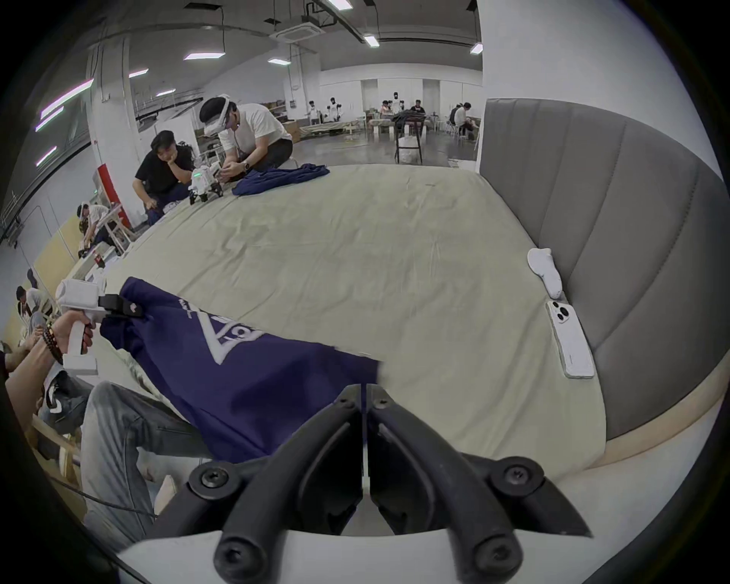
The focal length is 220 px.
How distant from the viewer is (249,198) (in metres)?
0.781

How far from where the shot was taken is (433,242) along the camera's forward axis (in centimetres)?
45.2

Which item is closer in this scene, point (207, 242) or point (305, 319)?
point (305, 319)

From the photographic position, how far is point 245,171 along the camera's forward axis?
105.7 cm

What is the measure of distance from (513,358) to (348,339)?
0.801 feet

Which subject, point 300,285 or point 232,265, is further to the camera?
point 232,265

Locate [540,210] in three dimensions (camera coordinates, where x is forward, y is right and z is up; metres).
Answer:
(0.397, 0.438, 0.205)

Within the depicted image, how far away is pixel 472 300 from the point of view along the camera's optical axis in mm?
337

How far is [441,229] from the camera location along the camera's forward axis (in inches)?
19.28

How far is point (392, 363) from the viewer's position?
0.277 metres

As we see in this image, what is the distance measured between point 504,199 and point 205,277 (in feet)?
3.098

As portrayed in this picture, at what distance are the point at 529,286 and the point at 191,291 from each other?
0.738 meters

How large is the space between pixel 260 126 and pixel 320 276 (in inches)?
51.52

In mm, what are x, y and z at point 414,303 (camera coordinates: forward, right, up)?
(343, 80, -17)

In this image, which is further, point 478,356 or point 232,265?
point 232,265

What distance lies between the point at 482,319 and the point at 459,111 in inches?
277.77

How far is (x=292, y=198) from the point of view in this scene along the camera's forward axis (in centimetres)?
70.4

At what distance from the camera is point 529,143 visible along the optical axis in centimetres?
38.0

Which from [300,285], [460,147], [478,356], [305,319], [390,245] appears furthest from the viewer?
[460,147]

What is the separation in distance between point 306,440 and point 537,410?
302 mm

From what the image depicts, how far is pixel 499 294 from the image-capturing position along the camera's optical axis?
33.9 centimetres

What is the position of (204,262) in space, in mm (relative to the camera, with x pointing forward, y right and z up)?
(484, -439, 84)

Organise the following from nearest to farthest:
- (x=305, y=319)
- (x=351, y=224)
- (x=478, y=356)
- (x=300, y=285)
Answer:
(x=478, y=356) → (x=305, y=319) → (x=300, y=285) → (x=351, y=224)
